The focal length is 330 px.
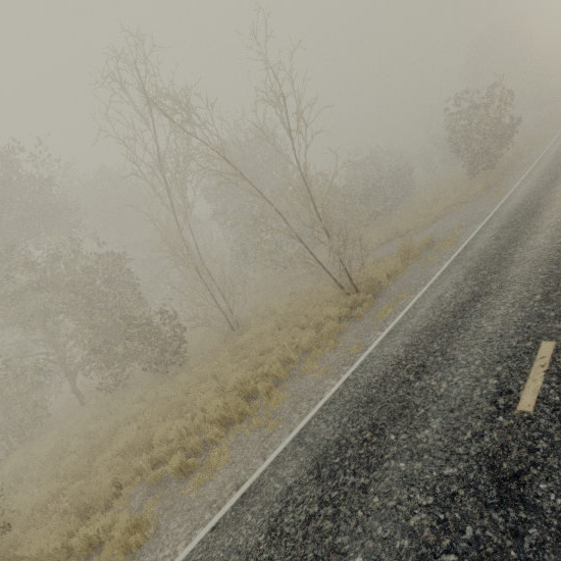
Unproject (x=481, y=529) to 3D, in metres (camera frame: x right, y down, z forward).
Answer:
(1.93, 2.38, 3.10)

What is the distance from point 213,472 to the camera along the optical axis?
22.3ft

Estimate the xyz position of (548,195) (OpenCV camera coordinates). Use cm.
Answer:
(971, -308, 1117)

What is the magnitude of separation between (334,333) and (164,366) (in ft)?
29.1

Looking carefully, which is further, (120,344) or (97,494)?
(120,344)

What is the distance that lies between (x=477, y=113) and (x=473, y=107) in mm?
1373

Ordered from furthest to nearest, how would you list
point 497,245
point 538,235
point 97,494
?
point 497,245 > point 538,235 > point 97,494

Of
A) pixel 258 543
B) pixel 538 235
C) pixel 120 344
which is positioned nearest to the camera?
pixel 258 543

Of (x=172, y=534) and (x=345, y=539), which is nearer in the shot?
(x=345, y=539)

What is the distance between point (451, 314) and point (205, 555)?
6202 mm

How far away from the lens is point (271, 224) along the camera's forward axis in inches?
1181

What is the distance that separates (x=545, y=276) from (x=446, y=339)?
2.52m

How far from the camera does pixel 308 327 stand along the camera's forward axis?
1227 centimetres

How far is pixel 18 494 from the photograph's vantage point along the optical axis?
1115 centimetres

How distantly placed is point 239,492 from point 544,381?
194 inches

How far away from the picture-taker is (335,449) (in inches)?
206

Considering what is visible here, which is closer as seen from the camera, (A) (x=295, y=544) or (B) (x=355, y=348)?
(A) (x=295, y=544)

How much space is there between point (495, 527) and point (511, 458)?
2.65 ft

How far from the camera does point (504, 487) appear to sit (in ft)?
10.9

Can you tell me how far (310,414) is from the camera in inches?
260

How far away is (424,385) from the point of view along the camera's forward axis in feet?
17.8

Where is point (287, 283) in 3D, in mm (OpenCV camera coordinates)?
(567, 159, 24171)
